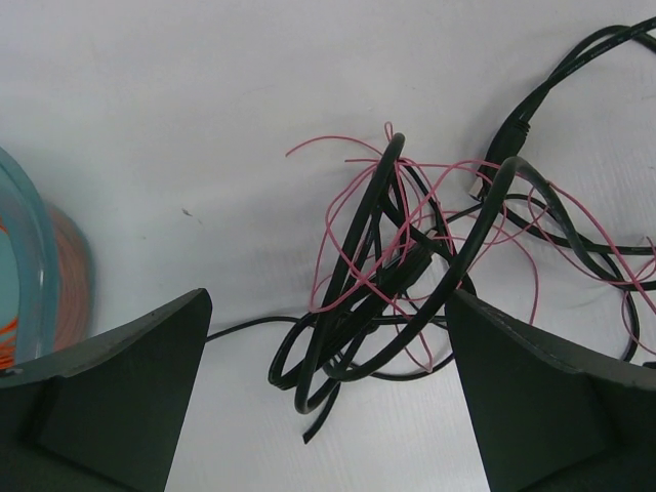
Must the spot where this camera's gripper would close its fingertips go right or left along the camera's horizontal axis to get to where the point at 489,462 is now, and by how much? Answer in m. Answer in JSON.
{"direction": "right", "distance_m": 0.046}

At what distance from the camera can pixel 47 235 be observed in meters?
0.18

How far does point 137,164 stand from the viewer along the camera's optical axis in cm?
26.1

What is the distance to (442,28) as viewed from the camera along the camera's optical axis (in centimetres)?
25.0

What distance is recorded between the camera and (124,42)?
0.852 ft

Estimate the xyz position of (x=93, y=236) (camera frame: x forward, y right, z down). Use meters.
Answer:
(0.264, -0.156, -0.011)

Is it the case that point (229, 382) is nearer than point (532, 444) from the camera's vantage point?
No

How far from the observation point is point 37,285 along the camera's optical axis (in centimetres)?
17.9

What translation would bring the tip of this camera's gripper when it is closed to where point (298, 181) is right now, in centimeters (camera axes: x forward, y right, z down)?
(10.7, -1.8, -6.2)

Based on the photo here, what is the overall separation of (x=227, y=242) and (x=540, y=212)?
0.20m

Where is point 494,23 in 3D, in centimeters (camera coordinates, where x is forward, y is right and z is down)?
(24.8, 10.3, -14.3)

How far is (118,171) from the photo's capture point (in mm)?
262

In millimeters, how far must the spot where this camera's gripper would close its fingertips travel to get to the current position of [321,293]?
109

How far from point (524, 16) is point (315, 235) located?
0.618 ft

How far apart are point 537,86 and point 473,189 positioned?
7.6cm

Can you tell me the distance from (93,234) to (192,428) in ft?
0.47

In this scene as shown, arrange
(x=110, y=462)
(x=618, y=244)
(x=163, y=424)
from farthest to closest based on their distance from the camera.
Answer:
(x=618, y=244) → (x=163, y=424) → (x=110, y=462)

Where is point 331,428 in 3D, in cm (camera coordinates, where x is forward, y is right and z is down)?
(26.0, 0.1, 11.5)

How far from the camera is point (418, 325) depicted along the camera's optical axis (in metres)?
0.14

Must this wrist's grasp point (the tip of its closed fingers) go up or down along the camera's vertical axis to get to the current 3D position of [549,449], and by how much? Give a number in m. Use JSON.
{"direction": "down", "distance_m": 0.022}

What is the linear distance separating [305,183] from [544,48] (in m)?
0.17

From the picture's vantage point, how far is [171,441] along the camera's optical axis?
0.12m

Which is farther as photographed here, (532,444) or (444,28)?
(444,28)

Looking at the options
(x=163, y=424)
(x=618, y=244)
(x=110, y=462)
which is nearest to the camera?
(x=110, y=462)

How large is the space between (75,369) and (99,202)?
22.0 centimetres

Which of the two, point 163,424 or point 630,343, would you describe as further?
point 630,343

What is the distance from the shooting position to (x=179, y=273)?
262mm
